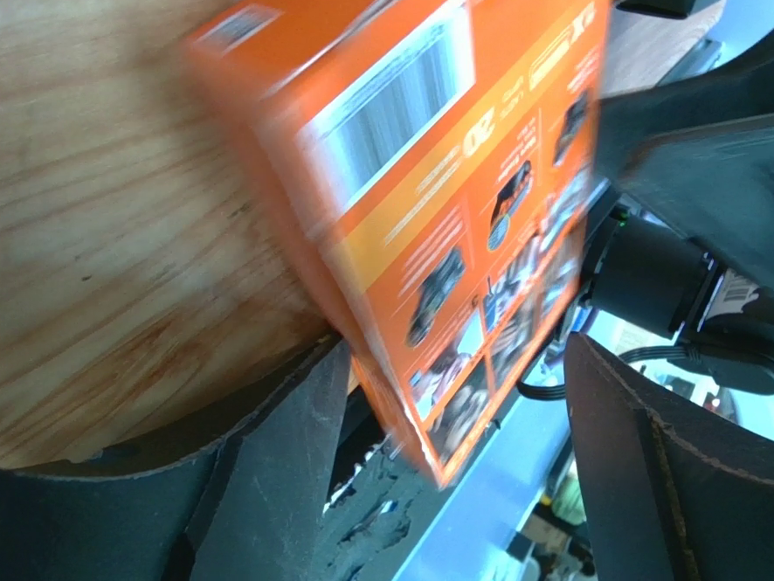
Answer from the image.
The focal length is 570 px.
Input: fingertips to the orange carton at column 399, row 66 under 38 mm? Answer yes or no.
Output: no
